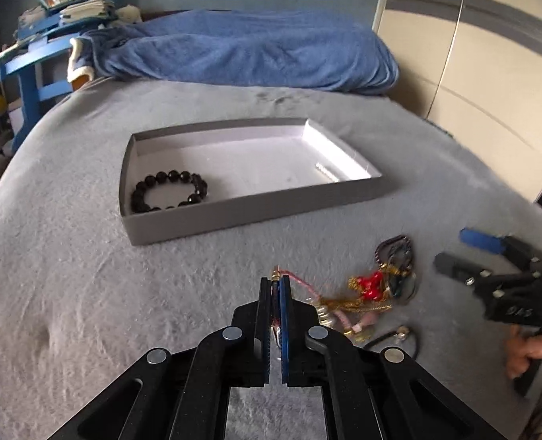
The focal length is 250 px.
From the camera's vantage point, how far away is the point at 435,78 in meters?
1.122

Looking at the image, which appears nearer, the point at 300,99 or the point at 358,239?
the point at 358,239

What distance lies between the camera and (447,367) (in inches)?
5.46

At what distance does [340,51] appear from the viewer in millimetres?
817

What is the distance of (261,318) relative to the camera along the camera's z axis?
0.082 metres

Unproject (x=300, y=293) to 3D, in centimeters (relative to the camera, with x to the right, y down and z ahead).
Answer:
(2.4, 5.9, 19.0)

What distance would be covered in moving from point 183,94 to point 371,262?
0.629m

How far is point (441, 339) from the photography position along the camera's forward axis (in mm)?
160

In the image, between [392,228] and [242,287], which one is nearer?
[242,287]

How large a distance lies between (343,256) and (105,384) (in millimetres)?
228

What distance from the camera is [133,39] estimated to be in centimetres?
65.6

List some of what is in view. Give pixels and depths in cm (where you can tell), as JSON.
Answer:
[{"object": "black bead bracelet", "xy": [169, 191]}, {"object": "bed", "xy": [57, 301]}, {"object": "grey tray", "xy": [236, 211], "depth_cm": 22.1}]

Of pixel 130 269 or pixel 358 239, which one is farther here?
pixel 358 239

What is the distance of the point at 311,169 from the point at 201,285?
0.738ft

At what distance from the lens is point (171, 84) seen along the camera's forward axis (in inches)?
27.36

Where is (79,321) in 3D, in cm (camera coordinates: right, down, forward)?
(-15.0, 7.8, 13.5)

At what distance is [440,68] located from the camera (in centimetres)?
105.8

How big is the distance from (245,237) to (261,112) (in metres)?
0.372
